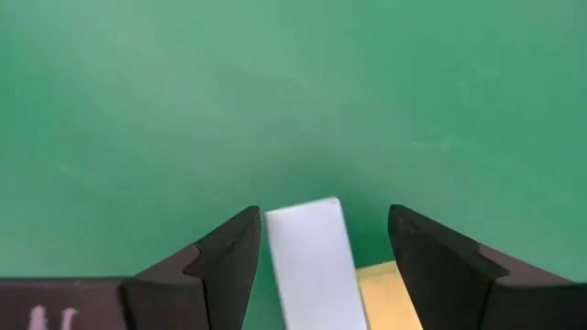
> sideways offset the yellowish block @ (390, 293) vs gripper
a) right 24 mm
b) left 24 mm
a
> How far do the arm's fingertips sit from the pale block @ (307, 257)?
16 mm.
